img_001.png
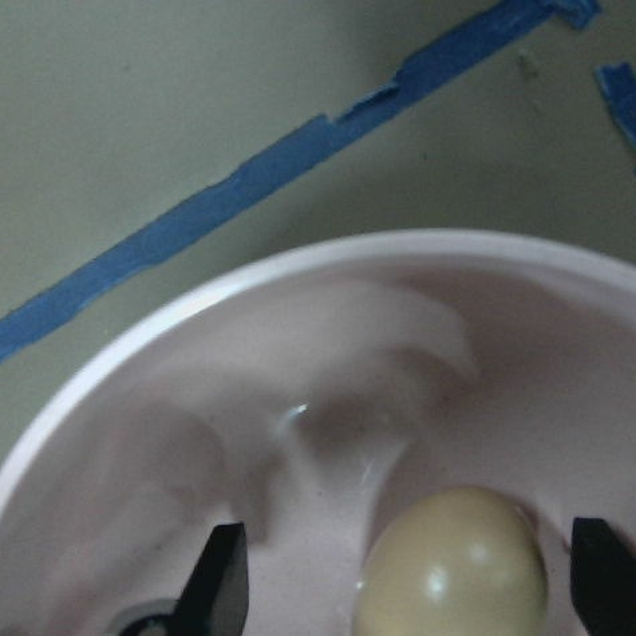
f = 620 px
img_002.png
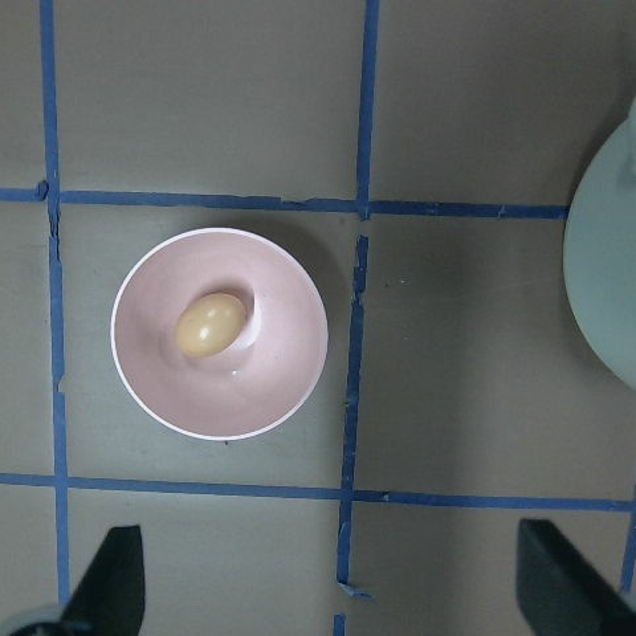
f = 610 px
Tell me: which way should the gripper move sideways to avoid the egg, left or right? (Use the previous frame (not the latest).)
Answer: Left.
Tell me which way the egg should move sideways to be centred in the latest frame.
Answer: Right.
